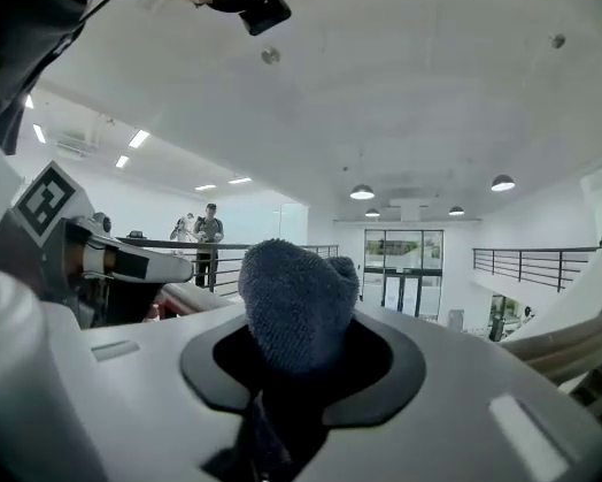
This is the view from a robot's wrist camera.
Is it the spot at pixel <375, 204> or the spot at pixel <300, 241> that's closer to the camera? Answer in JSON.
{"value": "spot at pixel <300, 241>"}

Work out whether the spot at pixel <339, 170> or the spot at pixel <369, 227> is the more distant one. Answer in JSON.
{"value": "spot at pixel <369, 227>"}

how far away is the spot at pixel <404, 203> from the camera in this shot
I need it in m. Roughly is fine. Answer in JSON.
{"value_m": 4.7}

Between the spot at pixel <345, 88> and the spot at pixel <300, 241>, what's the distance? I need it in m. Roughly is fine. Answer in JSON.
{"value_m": 3.8}

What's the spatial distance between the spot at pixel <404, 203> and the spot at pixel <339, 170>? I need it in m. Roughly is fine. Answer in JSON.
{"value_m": 2.2}

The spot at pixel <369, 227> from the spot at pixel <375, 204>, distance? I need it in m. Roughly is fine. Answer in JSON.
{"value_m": 1.0}

